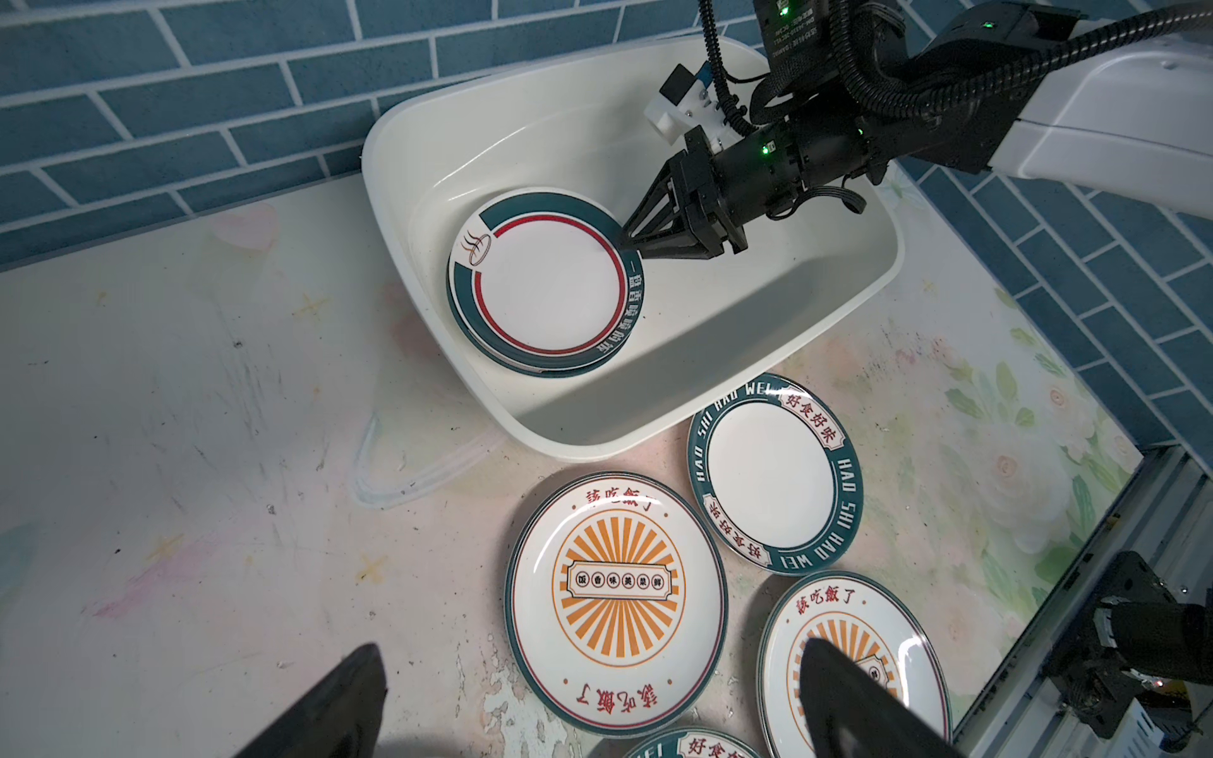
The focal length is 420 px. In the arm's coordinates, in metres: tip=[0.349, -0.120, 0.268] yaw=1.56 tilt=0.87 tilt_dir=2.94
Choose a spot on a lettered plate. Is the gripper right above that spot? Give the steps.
Lettered plate: pixel (616, 598)
Spot straight below the gripper: (522, 601)
Gap right in the image ≈ 0.076 m
Gap up in the image ≈ 0.001 m
Image right, in the arm's axes = (cos(yaw), sin(yaw)) = (cos(1.56), sin(1.56)) = (0.011, 1.000)
Image up, in the arm's axes = (-sin(yaw), cos(yaw)) = (-1.000, 0.011)
Move = gap right × image right + gap up × image up = 0.076 × (0.011, 1.000) + 0.001 × (-1.000, 0.011) = (0.000, 0.076) m
Goal = tip + move = (0.349, -0.120) + (0.000, 0.076) = (0.349, -0.044) m
Length of the move = √(0.000² + 0.076²) = 0.076 m
Lined up (within 0.02 m)? 0.076 ≥ 0.02, so no
